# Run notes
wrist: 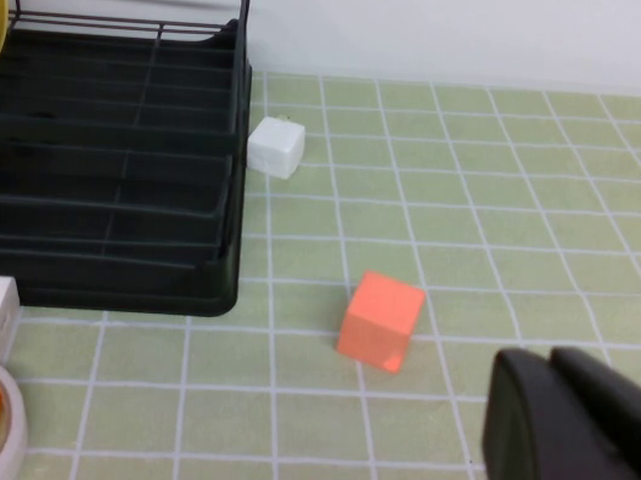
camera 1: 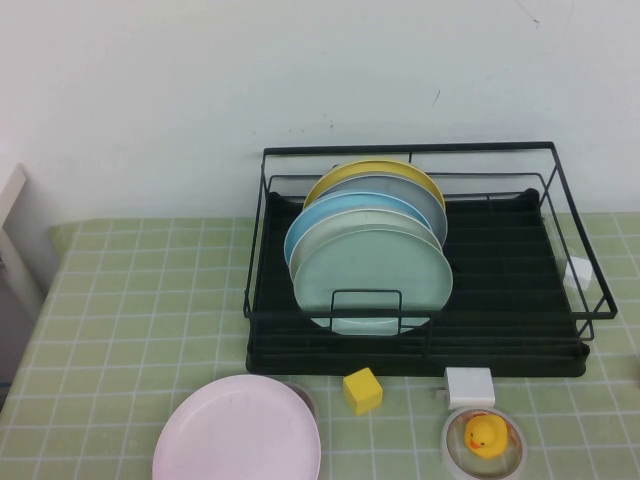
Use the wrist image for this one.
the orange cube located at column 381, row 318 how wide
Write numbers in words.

Four centimetres.

